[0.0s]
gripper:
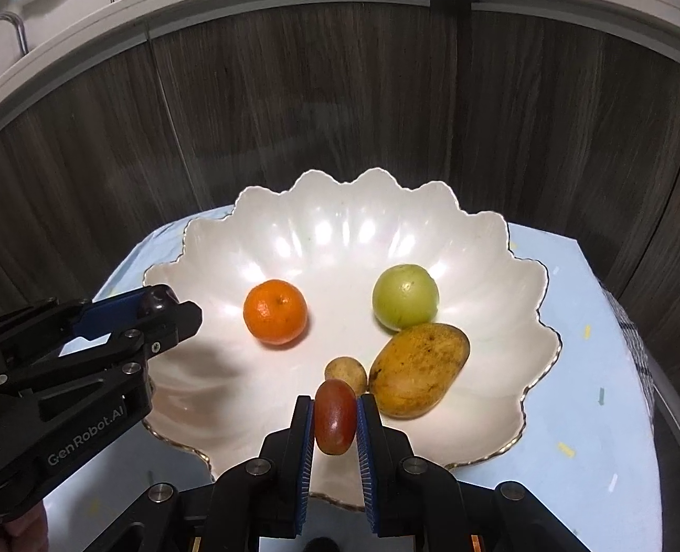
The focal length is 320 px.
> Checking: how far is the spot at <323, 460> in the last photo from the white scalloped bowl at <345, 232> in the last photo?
21.1 centimeters
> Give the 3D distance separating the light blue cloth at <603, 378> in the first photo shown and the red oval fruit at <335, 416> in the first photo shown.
22.8 centimeters
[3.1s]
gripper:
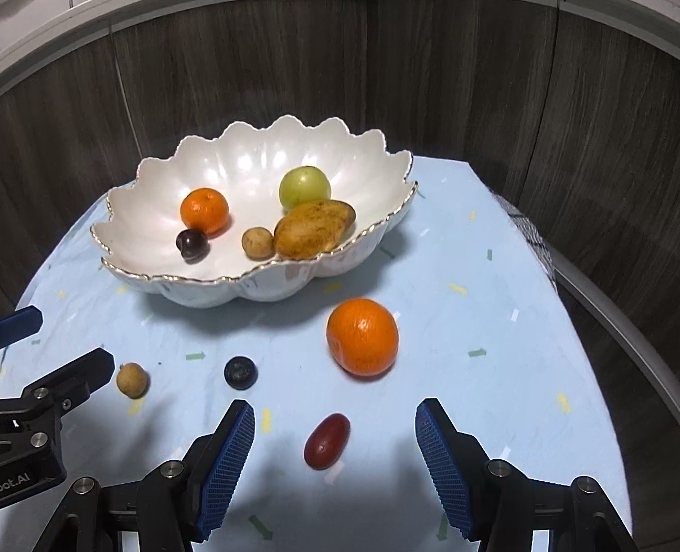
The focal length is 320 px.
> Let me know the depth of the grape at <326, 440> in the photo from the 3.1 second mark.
14.8 centimeters
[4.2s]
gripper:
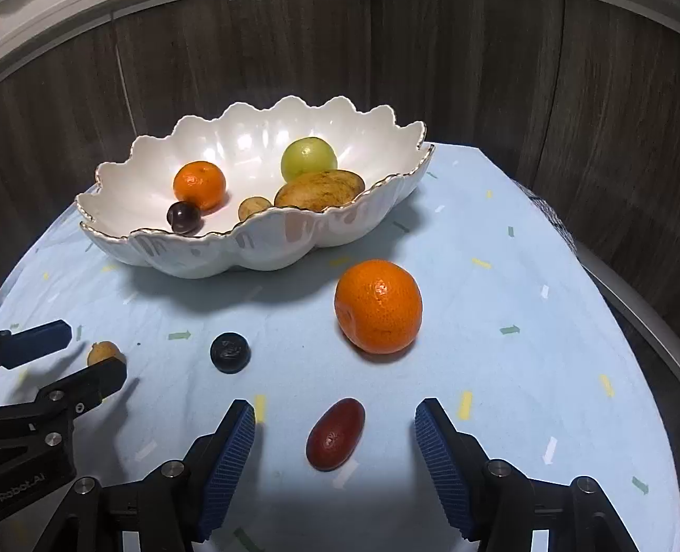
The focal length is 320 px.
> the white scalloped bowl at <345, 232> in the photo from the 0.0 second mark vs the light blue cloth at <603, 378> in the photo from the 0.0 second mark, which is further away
The white scalloped bowl
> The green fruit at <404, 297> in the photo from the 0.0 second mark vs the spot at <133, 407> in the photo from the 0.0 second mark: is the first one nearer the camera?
No
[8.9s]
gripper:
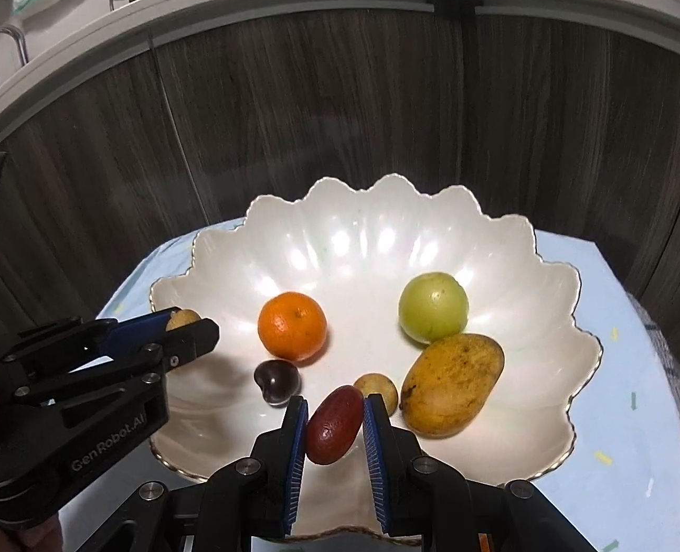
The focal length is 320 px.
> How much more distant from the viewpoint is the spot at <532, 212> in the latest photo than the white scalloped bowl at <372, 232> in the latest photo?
12.1 centimeters
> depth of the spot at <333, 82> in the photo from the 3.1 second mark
54.7 centimeters
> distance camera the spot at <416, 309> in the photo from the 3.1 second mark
22.7 centimeters
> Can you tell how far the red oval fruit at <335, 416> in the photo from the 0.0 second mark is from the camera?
10.7 centimeters
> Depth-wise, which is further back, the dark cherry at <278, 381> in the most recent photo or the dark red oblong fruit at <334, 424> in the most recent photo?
The dark cherry
